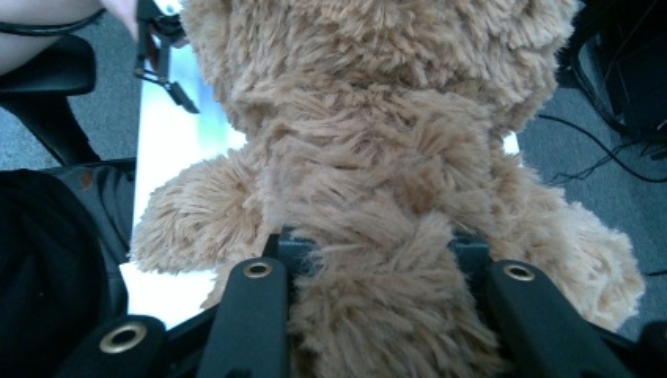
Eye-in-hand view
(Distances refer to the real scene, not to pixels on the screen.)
* **distance point (648, 175) to point (63, 93):** 6.2 ft
* **depth difference (point (565, 66) farther than point (40, 96)):** 3.2 ft
* **point (556, 155) depth value:** 4.4 ft
* **closer: point (585, 54) or point (271, 277):** point (271, 277)
* **proximity winner point (648, 175) vs point (63, 93):** point (63, 93)
* **dist point (585, 54) to point (40, 96):** 6.2 ft
* **measured distance point (271, 277) to point (565, 66):** 5.8 ft
